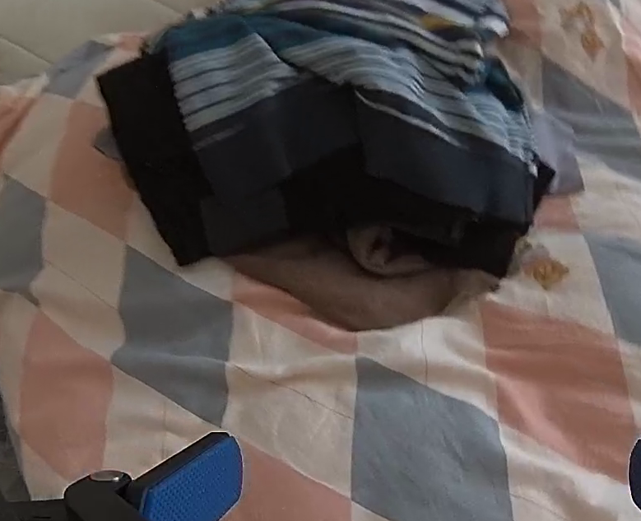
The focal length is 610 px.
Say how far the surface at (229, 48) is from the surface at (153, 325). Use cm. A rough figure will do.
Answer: 27 cm.
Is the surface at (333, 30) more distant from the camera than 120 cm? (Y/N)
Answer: N.
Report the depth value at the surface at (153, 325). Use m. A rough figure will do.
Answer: 0.58 m.
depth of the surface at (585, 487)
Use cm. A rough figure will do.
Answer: 43 cm.
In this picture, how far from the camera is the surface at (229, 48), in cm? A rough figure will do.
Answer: 55 cm.
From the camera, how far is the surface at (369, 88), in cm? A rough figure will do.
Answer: 53 cm.
